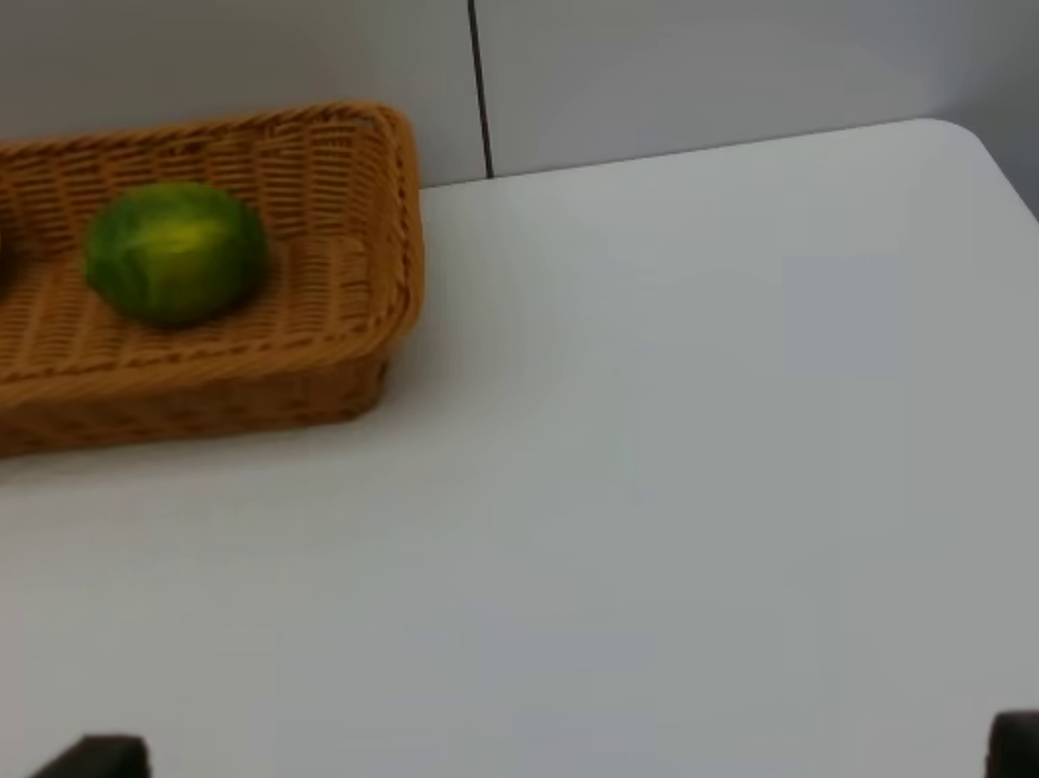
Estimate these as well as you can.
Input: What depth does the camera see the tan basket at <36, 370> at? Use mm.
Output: It's about 496 mm away.
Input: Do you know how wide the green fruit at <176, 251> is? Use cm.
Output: Close to 8.1 cm.
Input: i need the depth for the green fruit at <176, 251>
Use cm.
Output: That's 54.6 cm.
